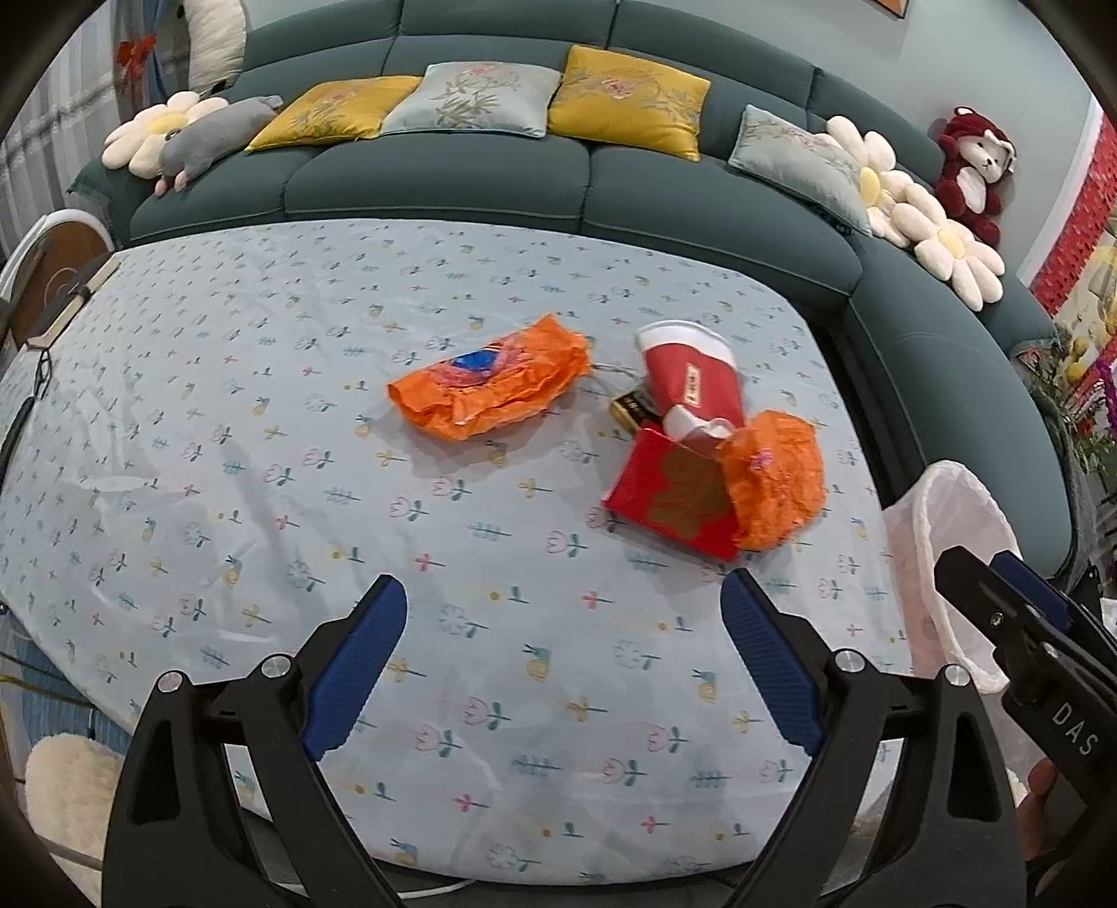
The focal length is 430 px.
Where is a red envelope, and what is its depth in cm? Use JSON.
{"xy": [664, 492], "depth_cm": 24.5}
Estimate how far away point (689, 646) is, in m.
0.22
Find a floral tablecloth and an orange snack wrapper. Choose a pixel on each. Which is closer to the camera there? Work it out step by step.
Floral tablecloth: pixel (280, 488), depth ≈ 23.9 cm
Orange snack wrapper: pixel (489, 387), depth ≈ 28.6 cm
Comparison: 23.9 < 28.6
Answer: floral tablecloth
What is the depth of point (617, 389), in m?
0.33
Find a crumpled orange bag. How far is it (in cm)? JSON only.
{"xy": [775, 478], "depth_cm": 21.9}
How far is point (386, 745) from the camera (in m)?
0.17
